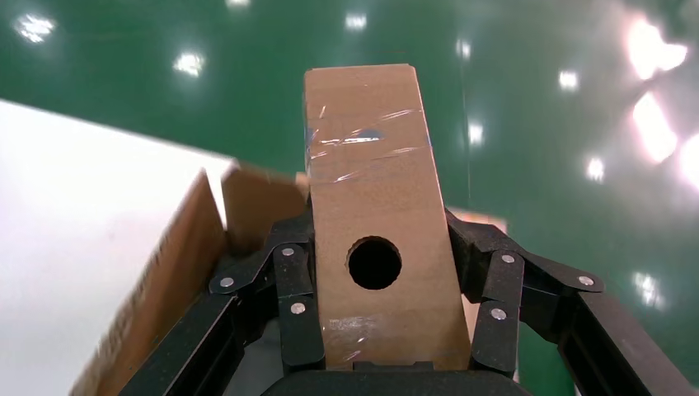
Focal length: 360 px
From the lens, the spot at pixel column 401, row 374 is about 7.1 centimeters away.
The distance from the camera to the spot at pixel column 294, row 308 is 9.1 centimeters.
The spot at pixel column 311, row 363 has a depth from the camera of 7.7 centimeters.
The spot at pixel column 401, row 374 and the spot at pixel column 294, row 308 sit about 3.2 centimeters from each other.
